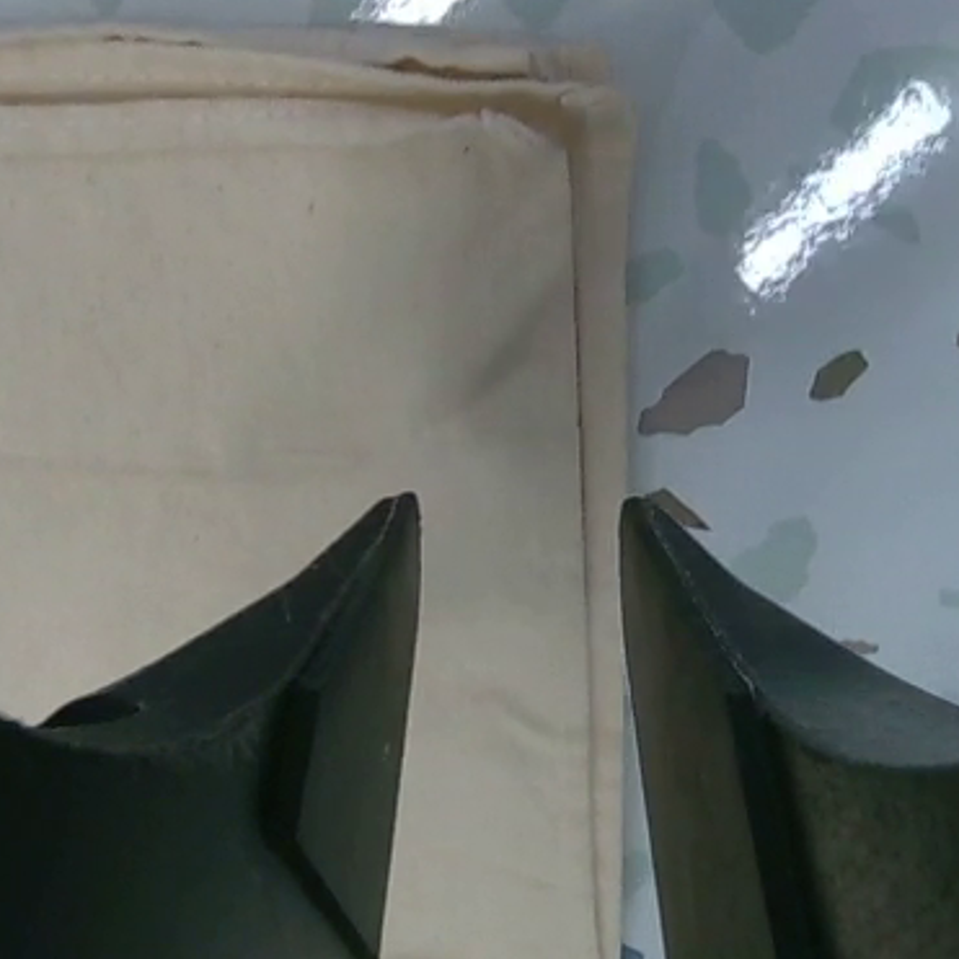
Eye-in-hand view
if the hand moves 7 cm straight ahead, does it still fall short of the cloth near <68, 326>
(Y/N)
N
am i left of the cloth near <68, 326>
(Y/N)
N
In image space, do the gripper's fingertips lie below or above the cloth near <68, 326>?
below
